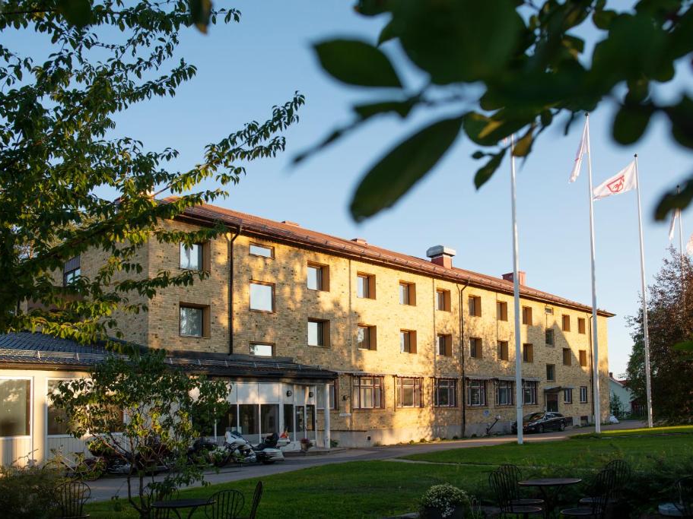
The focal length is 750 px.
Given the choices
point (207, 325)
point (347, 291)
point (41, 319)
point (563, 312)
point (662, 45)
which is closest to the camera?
point (662, 45)

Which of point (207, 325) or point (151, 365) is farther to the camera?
point (207, 325)

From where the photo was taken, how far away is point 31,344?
2520cm

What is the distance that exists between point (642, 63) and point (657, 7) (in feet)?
1.03

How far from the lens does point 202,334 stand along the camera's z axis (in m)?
29.9

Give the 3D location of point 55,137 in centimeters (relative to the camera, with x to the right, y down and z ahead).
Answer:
(-392, -165, 1022)

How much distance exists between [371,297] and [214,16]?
2918 centimetres

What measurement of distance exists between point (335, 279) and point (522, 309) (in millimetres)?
17938

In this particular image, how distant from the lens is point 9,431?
72.3ft

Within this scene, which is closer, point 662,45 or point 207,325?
point 662,45

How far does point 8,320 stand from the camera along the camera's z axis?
391 inches

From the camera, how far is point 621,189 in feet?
107

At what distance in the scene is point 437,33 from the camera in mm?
615

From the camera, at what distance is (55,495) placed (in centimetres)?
1182

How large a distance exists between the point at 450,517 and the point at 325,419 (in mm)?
21214

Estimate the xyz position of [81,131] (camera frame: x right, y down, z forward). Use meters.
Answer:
(-3.82, -1.85, 10.88)

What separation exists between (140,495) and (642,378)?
3559 centimetres

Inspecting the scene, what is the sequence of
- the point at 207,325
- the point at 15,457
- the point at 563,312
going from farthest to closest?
the point at 563,312
the point at 207,325
the point at 15,457

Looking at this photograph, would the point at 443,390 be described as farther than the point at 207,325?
Yes

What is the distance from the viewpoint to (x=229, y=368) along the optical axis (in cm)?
2799

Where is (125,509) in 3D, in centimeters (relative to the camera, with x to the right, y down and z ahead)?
(-404, 457, 1380)

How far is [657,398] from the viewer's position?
131 feet

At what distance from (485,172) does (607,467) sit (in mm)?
11770
